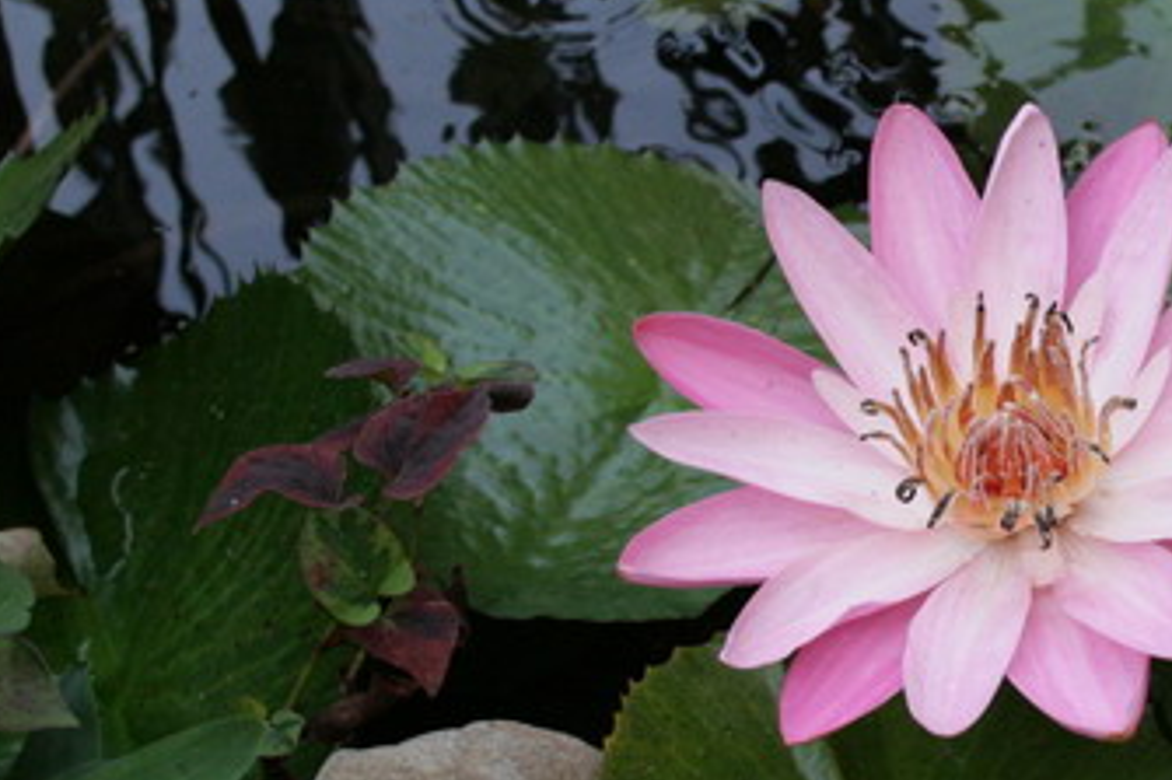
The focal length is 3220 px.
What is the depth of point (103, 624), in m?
0.761
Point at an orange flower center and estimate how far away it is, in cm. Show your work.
Location: (998, 424)
Edges: (977, 306), (1040, 543)
Size in pixels = √((1040 − 977)² + (543 − 306)²) = 245 px
Physical size ≈ 5.1 cm
Depth = focal length × physical size / size in pixels = 3220 × 5.1 / 245 = 67.0 cm
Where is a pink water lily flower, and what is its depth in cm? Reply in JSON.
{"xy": [991, 431], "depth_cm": 66.5}
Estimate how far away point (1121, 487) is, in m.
0.669
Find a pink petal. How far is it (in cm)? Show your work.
Location: (781, 459)
Edges: (634, 421), (921, 512)
Size in pixels = √((921 − 634)² + (512 − 421)²) = 301 px
Physical size ≈ 6.3 cm
Depth = focal length × physical size / size in pixels = 3220 × 6.3 / 301 = 67.4 cm
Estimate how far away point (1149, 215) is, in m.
0.688
